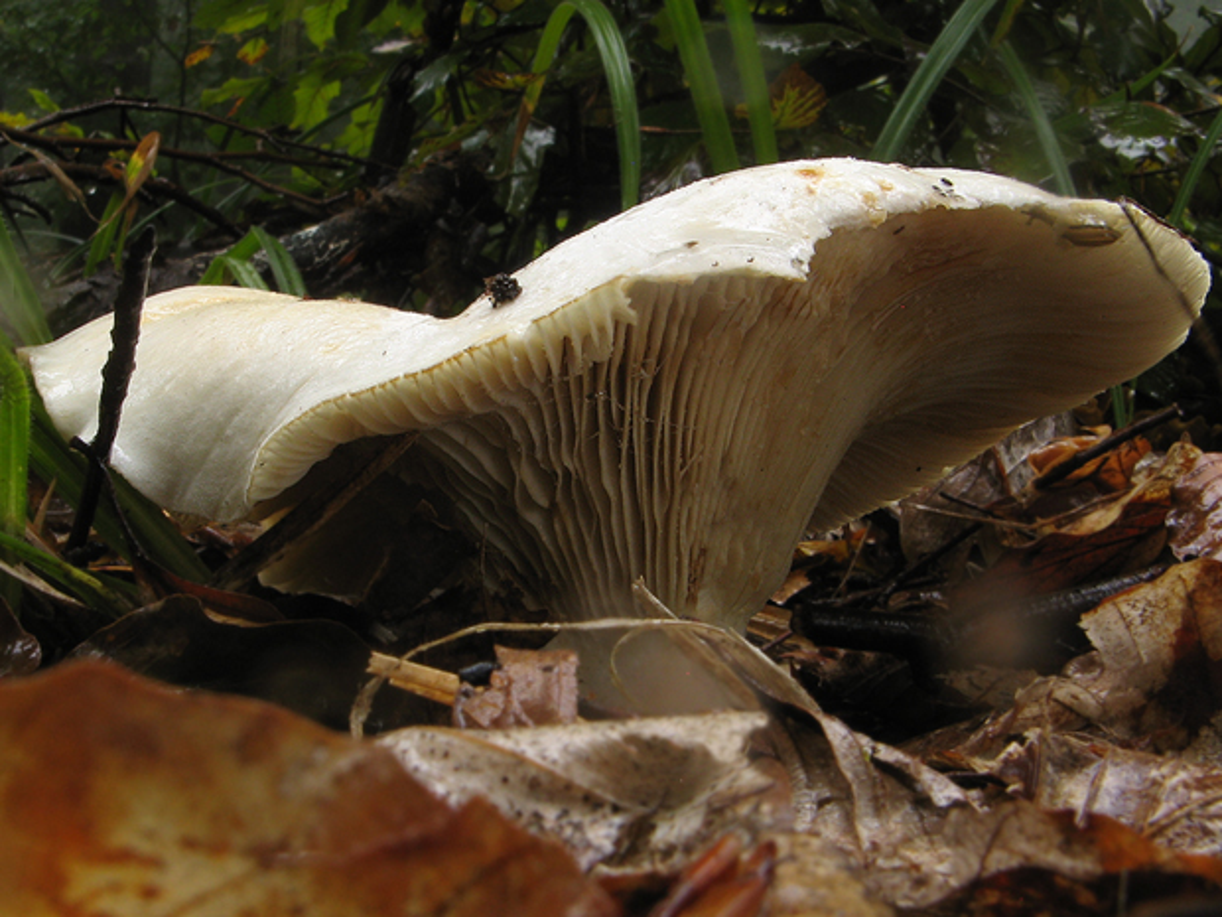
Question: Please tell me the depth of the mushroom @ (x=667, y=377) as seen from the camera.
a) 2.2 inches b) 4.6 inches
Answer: b)

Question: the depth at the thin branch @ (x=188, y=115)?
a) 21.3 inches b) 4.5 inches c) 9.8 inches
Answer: c)

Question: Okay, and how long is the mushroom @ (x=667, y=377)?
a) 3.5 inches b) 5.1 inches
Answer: b)

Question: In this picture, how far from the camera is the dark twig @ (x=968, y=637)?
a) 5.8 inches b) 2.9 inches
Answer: a)

